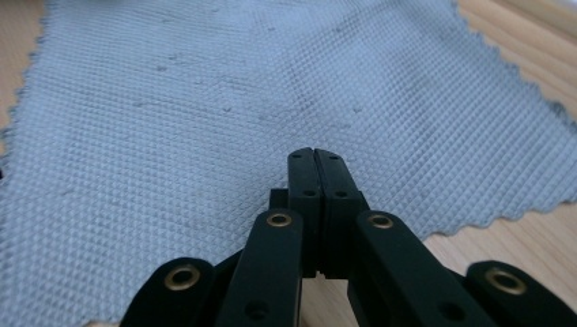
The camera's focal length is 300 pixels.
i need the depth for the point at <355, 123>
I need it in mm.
142 mm or so.

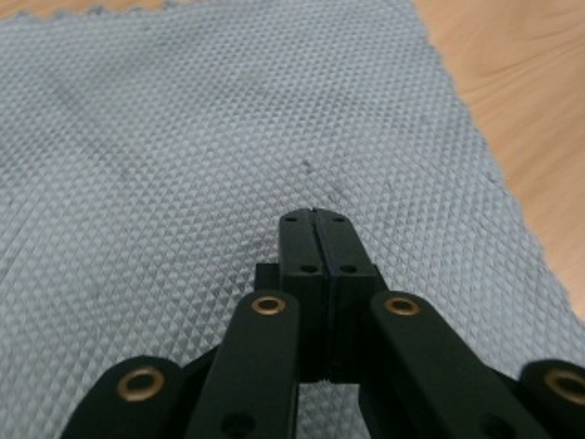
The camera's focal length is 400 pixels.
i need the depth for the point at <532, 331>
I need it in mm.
125 mm or so.

